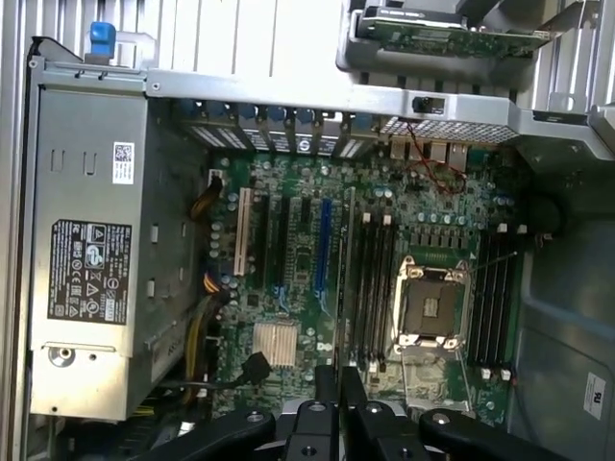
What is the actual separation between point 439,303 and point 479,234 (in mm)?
82

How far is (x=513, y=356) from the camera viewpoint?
1.281 ft

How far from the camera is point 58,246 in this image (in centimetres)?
23.6

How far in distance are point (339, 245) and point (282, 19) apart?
24.4cm

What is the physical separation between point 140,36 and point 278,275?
23.2cm

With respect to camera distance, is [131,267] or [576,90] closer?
[131,267]

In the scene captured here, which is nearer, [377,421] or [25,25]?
[377,421]

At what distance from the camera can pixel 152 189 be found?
25.2 centimetres

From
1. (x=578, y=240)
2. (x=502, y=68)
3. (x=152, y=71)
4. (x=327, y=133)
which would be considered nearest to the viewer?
(x=152, y=71)

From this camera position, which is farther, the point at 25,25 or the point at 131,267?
the point at 25,25

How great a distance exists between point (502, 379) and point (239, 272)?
28.7 cm

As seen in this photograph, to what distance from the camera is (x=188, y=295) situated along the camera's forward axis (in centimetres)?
35.5

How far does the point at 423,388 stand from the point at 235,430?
35.1 cm

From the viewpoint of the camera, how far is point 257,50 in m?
0.40

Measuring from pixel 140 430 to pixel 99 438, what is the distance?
3.6 cm

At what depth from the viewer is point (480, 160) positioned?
382 mm

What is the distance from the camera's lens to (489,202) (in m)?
0.39

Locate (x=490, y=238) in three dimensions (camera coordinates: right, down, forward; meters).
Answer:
(0.188, 0.004, 0.386)

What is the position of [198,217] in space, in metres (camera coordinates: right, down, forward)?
(-0.093, -0.015, 0.325)

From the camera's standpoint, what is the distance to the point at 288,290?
38.9cm

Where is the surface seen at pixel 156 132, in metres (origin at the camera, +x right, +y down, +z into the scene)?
(-0.099, -0.068, 0.248)

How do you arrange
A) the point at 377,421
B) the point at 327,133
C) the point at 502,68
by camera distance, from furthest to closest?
the point at 502,68 → the point at 327,133 → the point at 377,421

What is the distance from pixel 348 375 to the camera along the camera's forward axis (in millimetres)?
142
